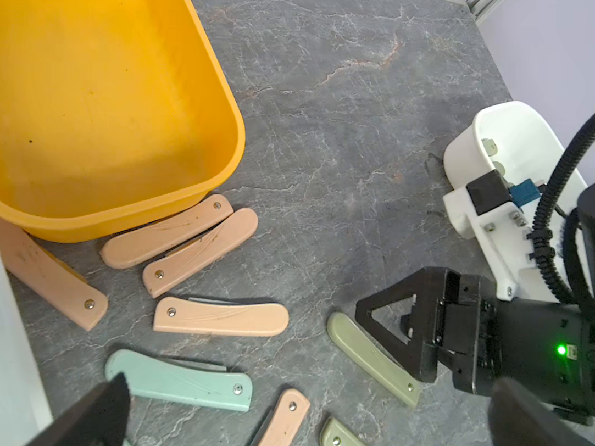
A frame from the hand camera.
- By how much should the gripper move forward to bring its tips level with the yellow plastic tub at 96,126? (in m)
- Approximately 0.221 m.
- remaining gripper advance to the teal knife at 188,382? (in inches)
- 4.1 in in the pointing direction.
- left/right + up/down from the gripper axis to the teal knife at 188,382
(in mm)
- The gripper should go 73 mm to the left and 129 mm down.
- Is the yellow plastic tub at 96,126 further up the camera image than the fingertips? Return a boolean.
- True.
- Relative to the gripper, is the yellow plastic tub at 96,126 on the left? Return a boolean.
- true
